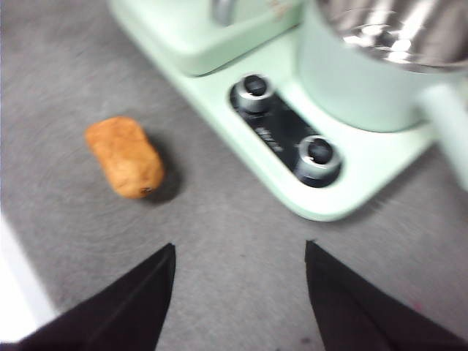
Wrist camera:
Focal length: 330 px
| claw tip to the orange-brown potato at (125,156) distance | 199 millimetres |
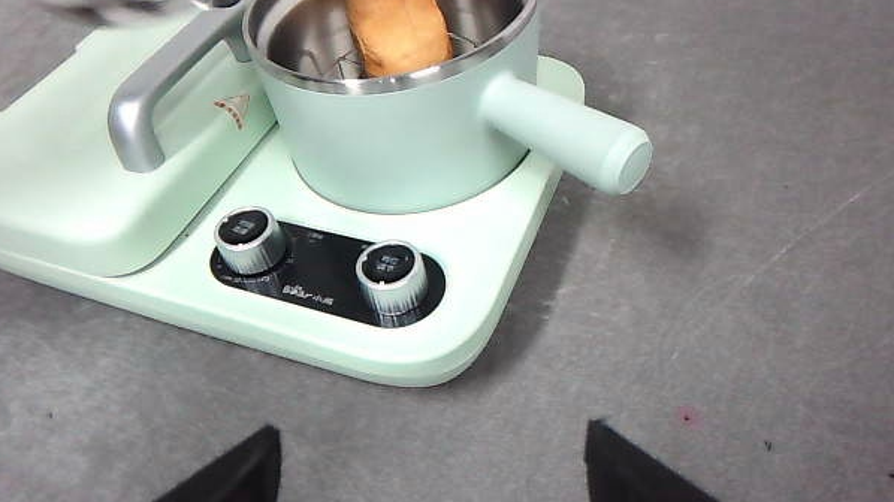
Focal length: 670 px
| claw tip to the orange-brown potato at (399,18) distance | 282 millimetres |
